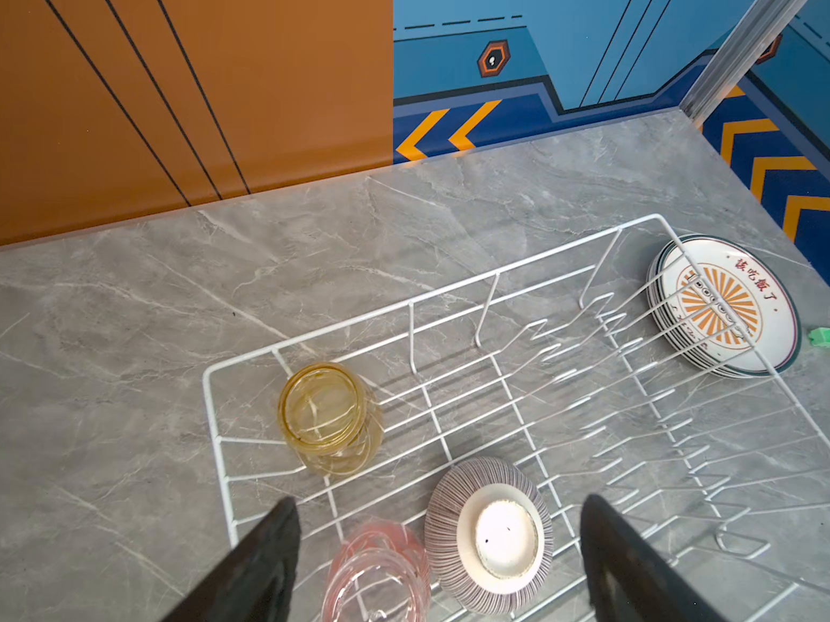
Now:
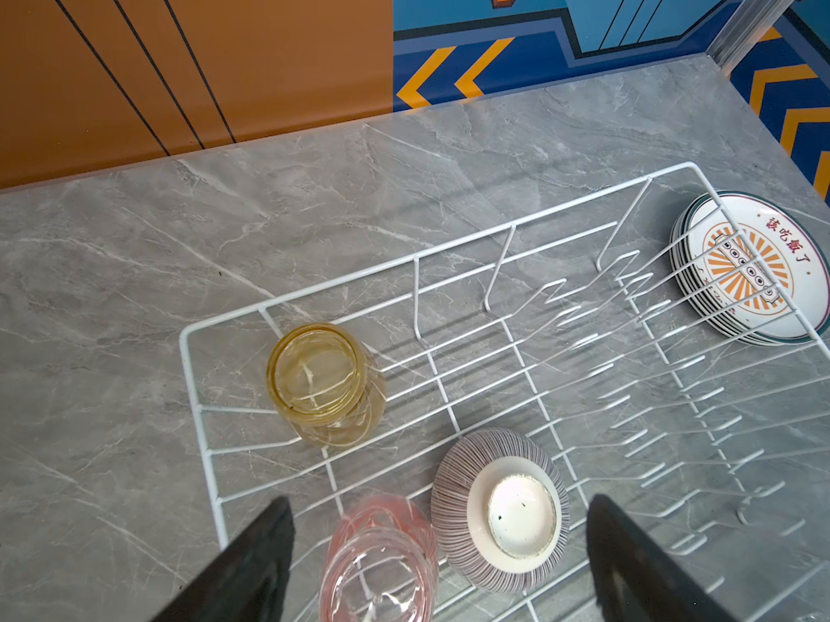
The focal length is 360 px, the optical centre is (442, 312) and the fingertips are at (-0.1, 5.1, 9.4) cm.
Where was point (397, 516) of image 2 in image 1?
[393, 539]
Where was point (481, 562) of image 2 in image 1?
[470, 583]
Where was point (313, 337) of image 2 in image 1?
[319, 374]
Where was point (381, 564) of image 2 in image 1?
[378, 585]
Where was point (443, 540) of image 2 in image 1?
[435, 563]
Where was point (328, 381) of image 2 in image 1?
[331, 414]
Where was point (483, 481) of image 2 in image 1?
[471, 506]
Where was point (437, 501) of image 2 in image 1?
[430, 526]
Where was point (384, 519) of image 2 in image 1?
[379, 542]
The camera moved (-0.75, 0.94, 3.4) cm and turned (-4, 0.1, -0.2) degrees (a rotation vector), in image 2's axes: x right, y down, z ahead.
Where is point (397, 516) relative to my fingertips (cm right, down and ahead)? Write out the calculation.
Match in image 1: (393, 539)
Lens distortion: small, but non-square pixels can throw off triangulation
Estimated depth ≈ 23.7 cm
Right of the camera ≈ -2.9 cm
Down from the camera ≈ 12.6 cm
Offset = (right, down, depth) − fingertips = (-2.9, 12.6, 23.7) − (-0.1, 5.1, 9.4) = (-2.8, 7.5, 14.3) cm
Between the fingers? no
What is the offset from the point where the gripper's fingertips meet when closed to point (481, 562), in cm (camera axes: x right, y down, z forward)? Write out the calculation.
Match in image 1: (470, 583)
Lens distortion: small, but non-square pixels can throw off triangulation
Estimated depth ≈ 25.0 cm
Right of the camera ≈ 2.7 cm
Down from the camera ≈ 16.3 cm
Offset = (right, down, depth) − fingertips = (2.7, 16.3, 25.0) − (-0.1, 5.1, 9.4) = (2.8, 11.2, 15.6) cm
Between the fingers? no
